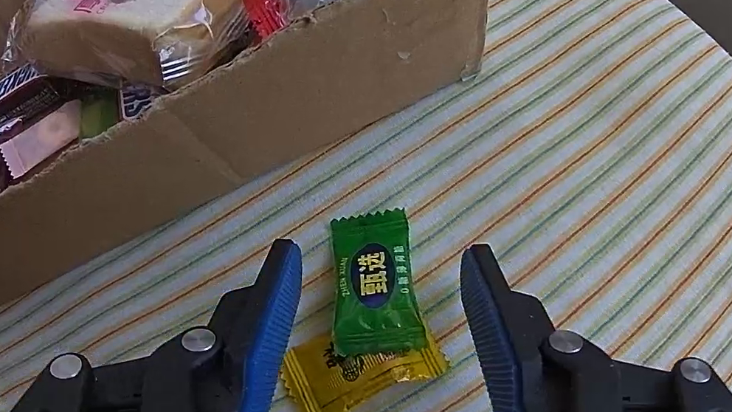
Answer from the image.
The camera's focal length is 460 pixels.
A straight line from the yellow packet at (325, 381) to the green candy at (378, 317) would be twenty-five millimetres long.
The green candy at (378, 317) is roughly twenty-two millimetres across.
The camera depth at the yellow packet at (325, 381) is one hundred fifteen millimetres.
